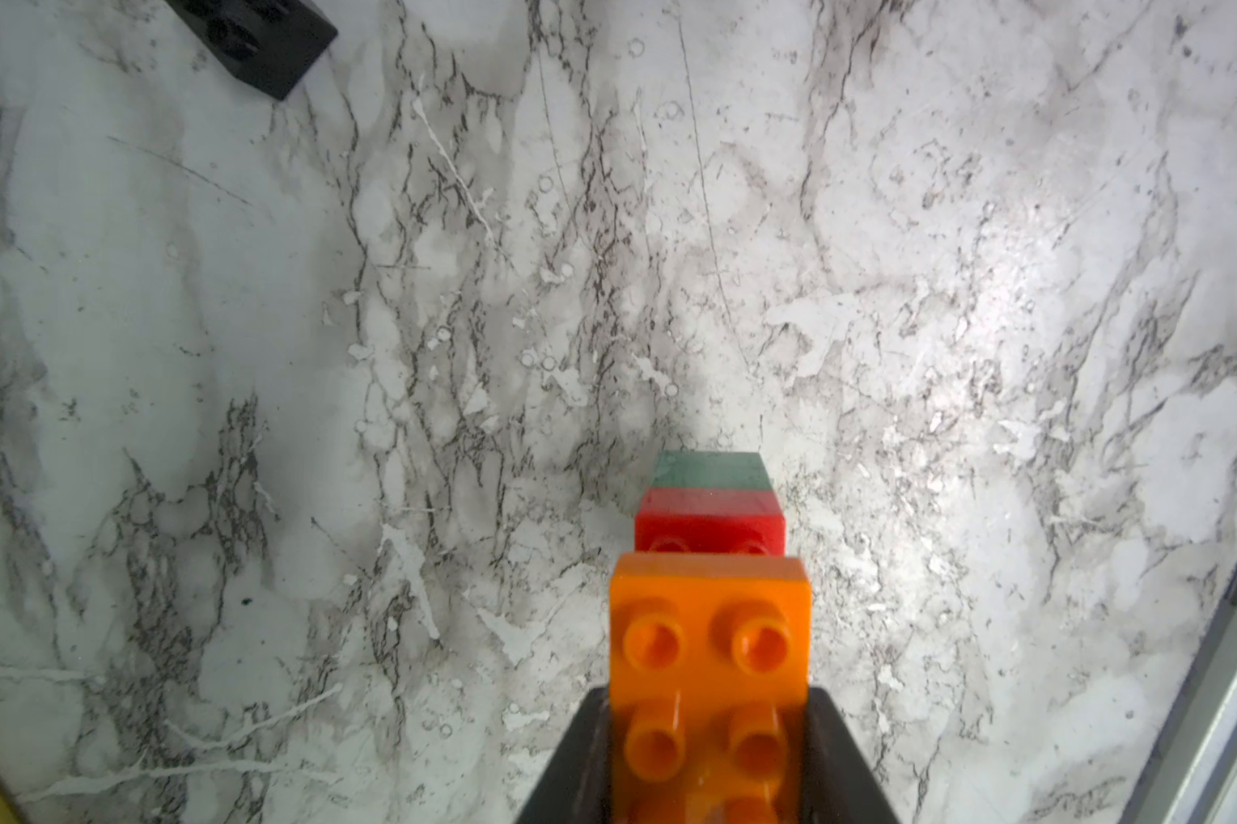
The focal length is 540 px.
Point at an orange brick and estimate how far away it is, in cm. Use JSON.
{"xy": [709, 617], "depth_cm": 7.9}
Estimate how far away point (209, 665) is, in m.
0.211
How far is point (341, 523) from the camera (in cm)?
20.3
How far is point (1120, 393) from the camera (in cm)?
20.0
